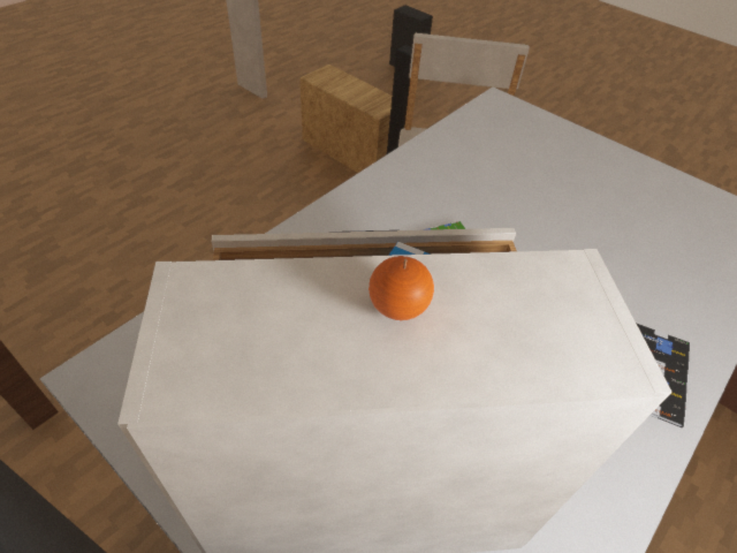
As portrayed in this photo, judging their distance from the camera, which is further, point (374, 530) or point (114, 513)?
point (114, 513)

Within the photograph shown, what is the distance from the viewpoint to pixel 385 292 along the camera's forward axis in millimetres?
463

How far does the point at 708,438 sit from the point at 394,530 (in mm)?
1676

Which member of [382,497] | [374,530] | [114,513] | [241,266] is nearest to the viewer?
[241,266]

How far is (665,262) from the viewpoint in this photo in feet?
4.051

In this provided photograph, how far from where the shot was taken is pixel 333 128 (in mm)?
2686

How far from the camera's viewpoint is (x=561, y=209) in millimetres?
1342

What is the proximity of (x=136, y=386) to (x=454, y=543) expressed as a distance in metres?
0.526

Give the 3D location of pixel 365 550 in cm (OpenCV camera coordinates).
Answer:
(-0.4, 37.8, 73.5)

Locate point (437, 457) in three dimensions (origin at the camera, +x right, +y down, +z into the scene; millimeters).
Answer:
(66, 176, 514)

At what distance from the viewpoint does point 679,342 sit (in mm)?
1070

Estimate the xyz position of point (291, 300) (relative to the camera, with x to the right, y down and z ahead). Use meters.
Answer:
(-0.073, 0.023, 0.507)

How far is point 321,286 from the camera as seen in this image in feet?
1.707

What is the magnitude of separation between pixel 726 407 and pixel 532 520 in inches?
65.72

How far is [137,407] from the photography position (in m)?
0.425

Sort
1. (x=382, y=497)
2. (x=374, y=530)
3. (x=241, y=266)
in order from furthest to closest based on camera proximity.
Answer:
(x=374, y=530) → (x=382, y=497) → (x=241, y=266)

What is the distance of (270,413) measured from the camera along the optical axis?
42.9cm

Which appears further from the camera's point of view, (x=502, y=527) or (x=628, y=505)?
(x=628, y=505)

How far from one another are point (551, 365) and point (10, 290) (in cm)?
230.0

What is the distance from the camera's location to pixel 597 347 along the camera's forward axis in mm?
489

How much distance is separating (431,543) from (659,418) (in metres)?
0.506

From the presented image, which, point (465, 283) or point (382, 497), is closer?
point (465, 283)

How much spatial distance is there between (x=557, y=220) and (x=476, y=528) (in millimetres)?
834
